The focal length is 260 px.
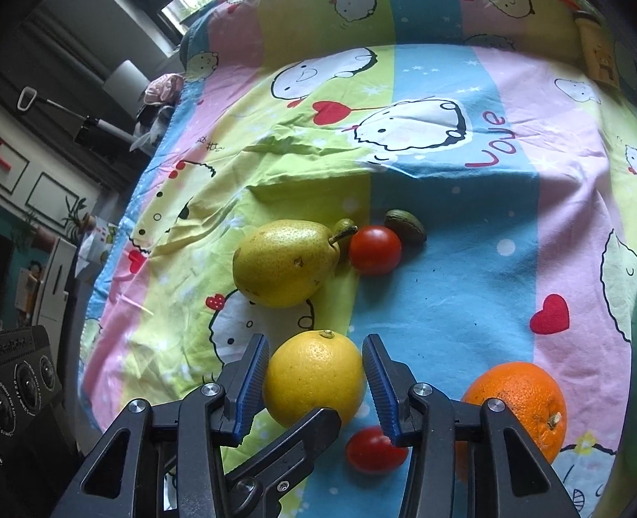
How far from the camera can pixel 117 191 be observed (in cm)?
143.5

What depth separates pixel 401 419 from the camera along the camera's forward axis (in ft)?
0.213

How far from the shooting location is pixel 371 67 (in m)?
0.261

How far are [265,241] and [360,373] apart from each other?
0.083 meters

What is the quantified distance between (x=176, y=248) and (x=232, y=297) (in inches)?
4.75

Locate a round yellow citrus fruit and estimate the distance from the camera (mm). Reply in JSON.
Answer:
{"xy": [315, 377], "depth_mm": 102}

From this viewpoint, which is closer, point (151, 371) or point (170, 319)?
point (151, 371)

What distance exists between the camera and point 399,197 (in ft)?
0.523

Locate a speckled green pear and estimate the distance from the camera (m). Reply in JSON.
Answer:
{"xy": [285, 269], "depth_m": 0.134}

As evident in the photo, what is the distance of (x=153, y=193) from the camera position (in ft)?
1.027

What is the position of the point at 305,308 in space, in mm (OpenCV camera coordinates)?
(-9, 33, 171)

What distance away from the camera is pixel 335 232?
16.1cm

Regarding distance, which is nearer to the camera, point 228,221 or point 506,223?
point 506,223

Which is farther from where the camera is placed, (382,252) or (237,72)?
(237,72)

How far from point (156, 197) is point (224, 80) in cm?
28.2

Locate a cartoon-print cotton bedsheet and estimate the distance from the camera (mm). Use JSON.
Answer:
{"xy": [442, 281], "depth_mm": 145}

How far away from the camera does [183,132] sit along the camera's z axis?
0.369 metres

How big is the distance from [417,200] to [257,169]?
153 millimetres

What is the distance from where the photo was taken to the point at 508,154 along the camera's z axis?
135 mm

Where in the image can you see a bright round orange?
(521, 402)

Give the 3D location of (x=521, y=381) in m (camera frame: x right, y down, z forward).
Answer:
(0.082, 0.047, 0.071)
